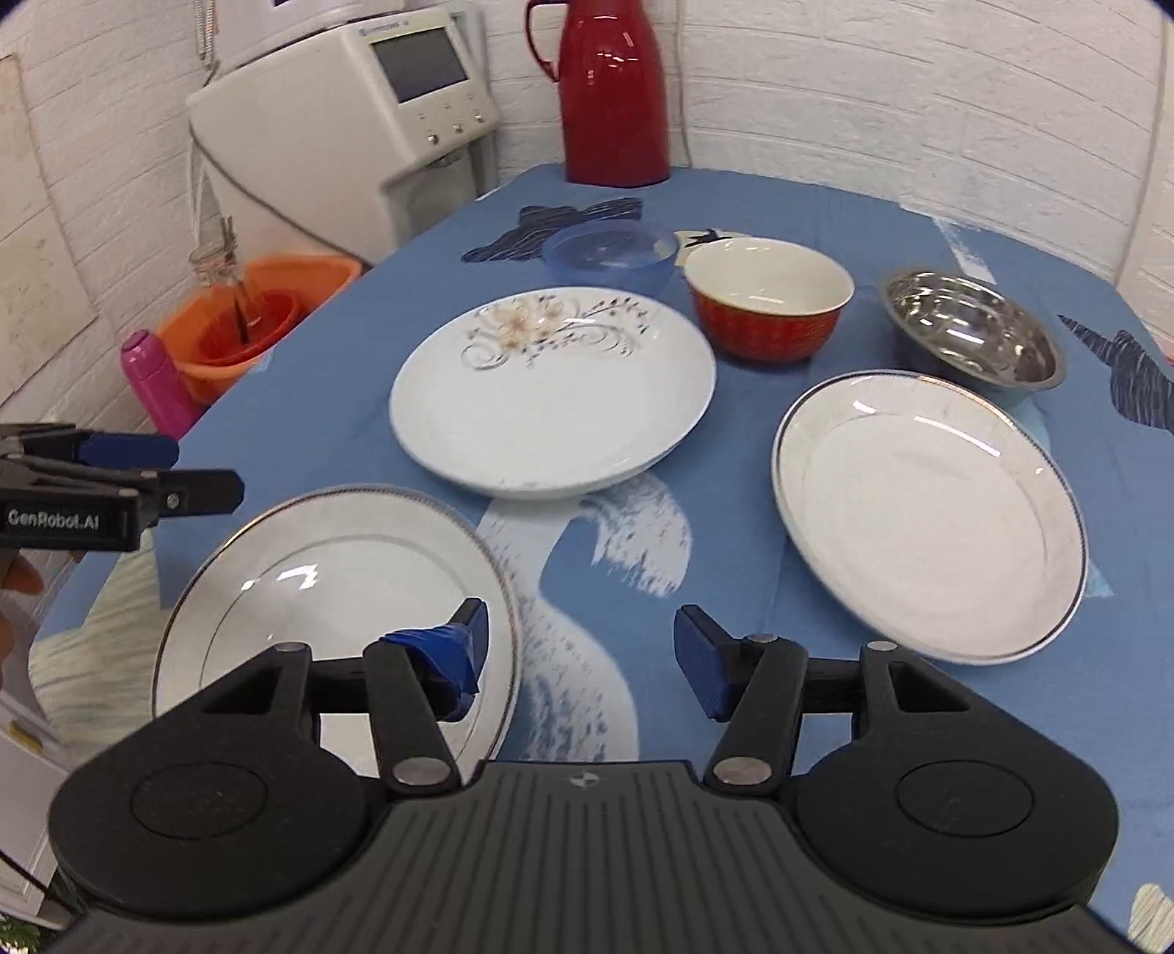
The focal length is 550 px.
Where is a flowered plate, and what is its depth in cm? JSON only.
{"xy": [552, 392], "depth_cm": 32.9}
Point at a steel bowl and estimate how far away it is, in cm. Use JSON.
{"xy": [963, 332], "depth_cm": 32.4}
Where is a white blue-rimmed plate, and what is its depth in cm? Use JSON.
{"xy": [915, 498], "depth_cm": 24.8}
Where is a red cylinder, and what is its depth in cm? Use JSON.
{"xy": [609, 74], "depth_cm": 52.3}
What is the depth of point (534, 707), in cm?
20.5
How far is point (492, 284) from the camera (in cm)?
44.5
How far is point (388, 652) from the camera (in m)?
0.09
